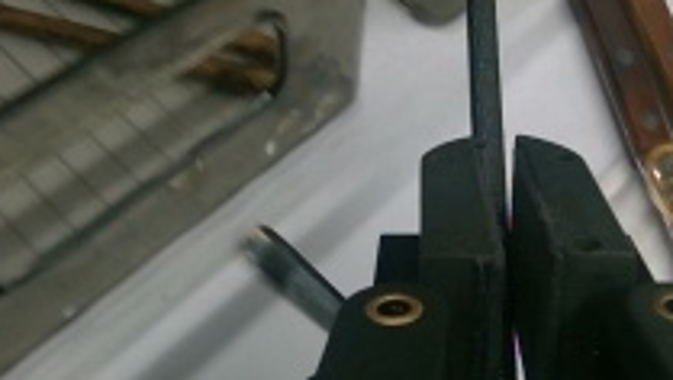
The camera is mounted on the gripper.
How far away from the viewer does the surface at x=98, y=111 sit?
14 cm
Give the depth of the black chopstick at pixel x=481, y=8 relative to the camera.
13 cm
I'd like to know which is nearer the camera: the surface at x=53, y=249 or the surface at x=272, y=127.
the surface at x=53, y=249
the surface at x=246, y=53 vs the surface at x=152, y=204, which is further away
the surface at x=246, y=53
Could you estimate how far the surface at x=181, y=265 is from the camera?
19 cm
Give me the direct distance from the black chopstick at pixel x=481, y=8 to the surface at x=246, y=53.
11 cm
Give me the range from the camera to the surface at x=66, y=313.
18 cm
